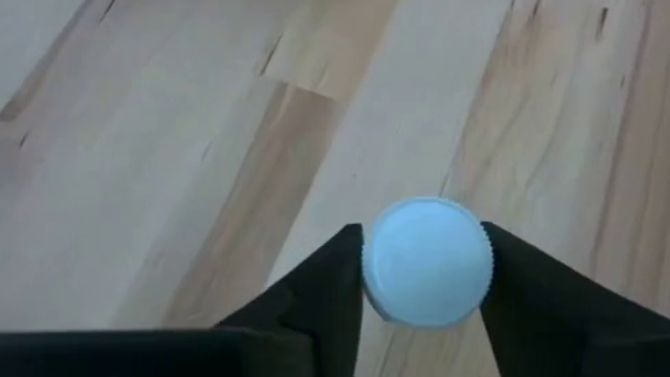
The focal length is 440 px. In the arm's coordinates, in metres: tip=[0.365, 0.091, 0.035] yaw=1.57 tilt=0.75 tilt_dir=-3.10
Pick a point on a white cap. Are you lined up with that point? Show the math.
White cap: pixel (429, 257)
Going straight down, the gripper lands at: (417, 244)
Gap right in the image ≈ 0.001 m
Gap up in the image ≈ -0.007 m
Image right, in the arm's axes = (cos(yaw), sin(yaw)) = (cos(1.57), sin(1.57)) = (0.001, 1.000)
Image up, in the arm's axes = (-sin(yaw), cos(yaw)) = (-1.000, 0.001)
Move = gap right · image right + gap up · image up = 0.001 · (0.001, 1.000) + (-0.007) · (-1.000, 0.001) = (0.007, 0.001) m
Target = tip + move = (0.365, 0.091) + (0.007, 0.001) = (0.372, 0.092) m
Distance to move = √(0.007² + 0.001²) = 0.007 m
Lined up (within 0.02 m)? 0.007 < 0.02, so yes
